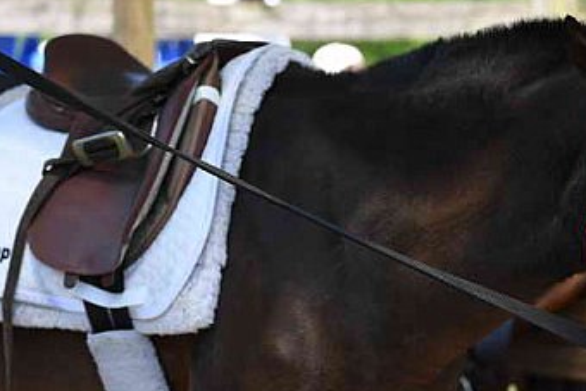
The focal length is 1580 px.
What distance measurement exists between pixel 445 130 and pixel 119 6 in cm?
246

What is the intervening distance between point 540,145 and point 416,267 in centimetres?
33

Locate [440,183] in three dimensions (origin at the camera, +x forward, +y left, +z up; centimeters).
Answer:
(313, -29, 2)

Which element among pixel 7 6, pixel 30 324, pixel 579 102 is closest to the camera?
pixel 579 102

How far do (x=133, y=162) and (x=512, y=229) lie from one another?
92 cm

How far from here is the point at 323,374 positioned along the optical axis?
3098 mm

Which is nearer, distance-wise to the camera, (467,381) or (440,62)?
(440,62)

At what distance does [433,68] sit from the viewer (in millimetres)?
3249

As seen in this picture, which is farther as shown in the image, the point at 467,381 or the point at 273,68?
the point at 467,381

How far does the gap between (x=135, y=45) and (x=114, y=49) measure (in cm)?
111

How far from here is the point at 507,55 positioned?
124 inches

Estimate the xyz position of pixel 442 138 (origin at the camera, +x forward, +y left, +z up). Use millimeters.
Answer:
(3147, -297, 113)

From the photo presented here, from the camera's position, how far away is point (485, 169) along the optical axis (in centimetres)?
308

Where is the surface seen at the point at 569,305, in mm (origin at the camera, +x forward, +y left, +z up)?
(4605, -812, -323)

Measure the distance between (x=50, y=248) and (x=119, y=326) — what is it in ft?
0.82

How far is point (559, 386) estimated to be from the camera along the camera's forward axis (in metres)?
5.07

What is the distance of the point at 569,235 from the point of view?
2.93m

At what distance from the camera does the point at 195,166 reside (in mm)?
3248

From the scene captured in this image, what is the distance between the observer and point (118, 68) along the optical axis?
13.7 feet

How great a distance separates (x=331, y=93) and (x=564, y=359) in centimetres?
178

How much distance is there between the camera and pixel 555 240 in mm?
2965

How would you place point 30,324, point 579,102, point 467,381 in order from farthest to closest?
point 467,381 → point 30,324 → point 579,102

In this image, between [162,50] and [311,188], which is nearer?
[311,188]
